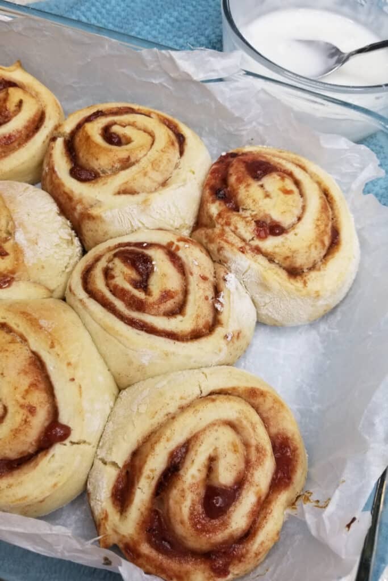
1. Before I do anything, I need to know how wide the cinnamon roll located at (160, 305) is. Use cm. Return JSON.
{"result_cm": 8.2}
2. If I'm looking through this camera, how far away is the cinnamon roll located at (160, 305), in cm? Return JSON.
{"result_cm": 38.9}
